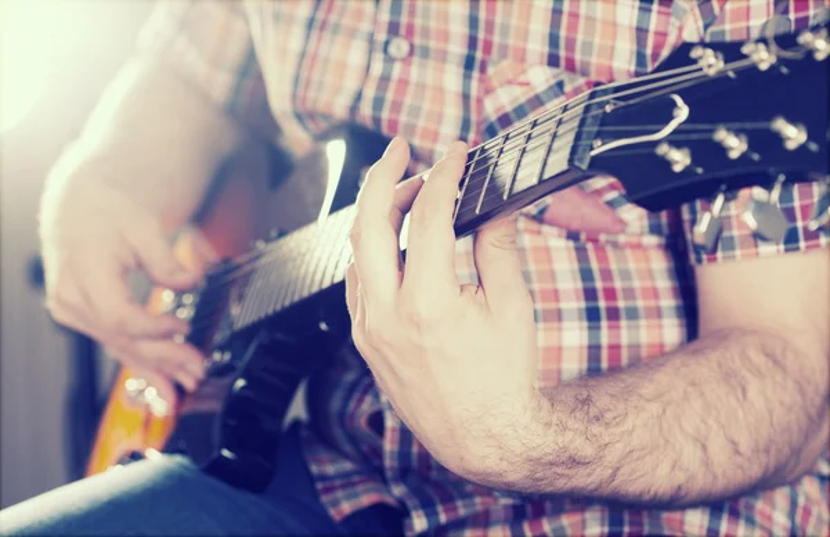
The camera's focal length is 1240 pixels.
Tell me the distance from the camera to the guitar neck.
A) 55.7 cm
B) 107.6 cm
B
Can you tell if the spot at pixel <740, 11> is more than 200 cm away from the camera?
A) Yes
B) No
B
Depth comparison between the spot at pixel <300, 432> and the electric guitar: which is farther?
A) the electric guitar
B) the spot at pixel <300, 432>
B
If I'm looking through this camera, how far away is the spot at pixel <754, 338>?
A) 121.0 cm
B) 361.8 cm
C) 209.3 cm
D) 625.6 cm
A
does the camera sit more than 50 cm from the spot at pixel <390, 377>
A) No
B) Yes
B
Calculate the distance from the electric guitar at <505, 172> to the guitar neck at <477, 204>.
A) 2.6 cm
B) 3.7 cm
B
